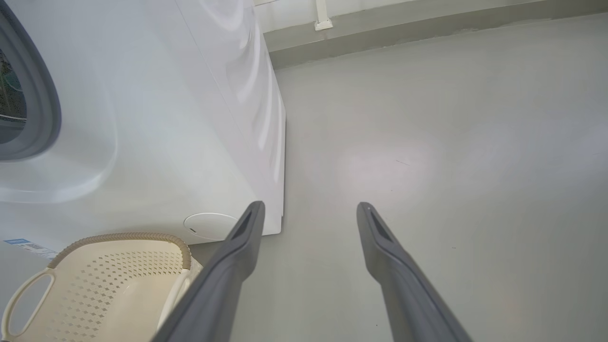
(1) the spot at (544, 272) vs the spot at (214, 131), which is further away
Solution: The spot at (544, 272)
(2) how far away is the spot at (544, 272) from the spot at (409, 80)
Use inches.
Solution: Approx. 21.3 inches
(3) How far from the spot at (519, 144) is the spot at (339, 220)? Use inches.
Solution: Approx. 16.0 inches
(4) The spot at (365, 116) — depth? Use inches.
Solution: Approx. 24.4 inches
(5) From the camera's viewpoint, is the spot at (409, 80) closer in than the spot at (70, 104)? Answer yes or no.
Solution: No
